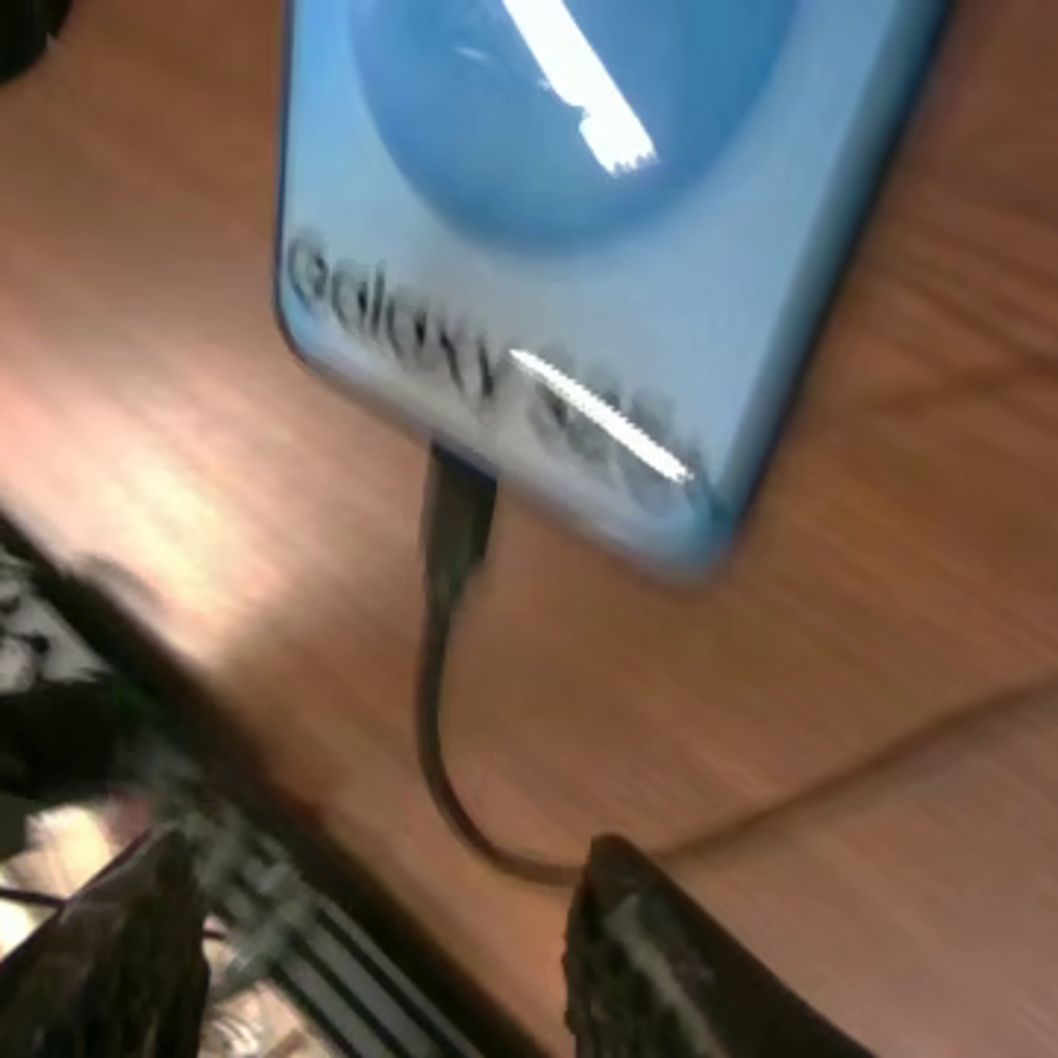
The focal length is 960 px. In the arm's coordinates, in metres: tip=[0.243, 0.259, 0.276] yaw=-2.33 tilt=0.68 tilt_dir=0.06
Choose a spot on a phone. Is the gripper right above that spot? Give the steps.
Phone: at (583, 171)
Going straight down, the gripper lands at: (802, 636)
Offset right in the picture ≈ 0.014 m (measured in the arm's xy plane; from this camera angle, the point appears left of the landing spot)
Offset up in the picture ≈ 0.072 m
Picture right, in the arm's axes = (cos(yaw), sin(yaw)) = (cos(-2.33), sin(-2.33)) = (-0.688, -0.725)
Picture up, in the arm's axes = (-sin(yaw), cos(yaw)) = (0.725, -0.688)
Move = offset right × picture right + offset up × picture up = 0.014 × (-0.688, -0.725) + 0.072 × (0.725, -0.688) = (0.043, -0.060) m
Target = tip + move = (0.243, 0.259) + (0.043, -0.060) = (0.286, 0.199) m
Distance to move = √(0.043² + (-0.060)²) = 0.074 m
Lined up (within 0.02 m)? 0.074 ≥ 0.02, so no
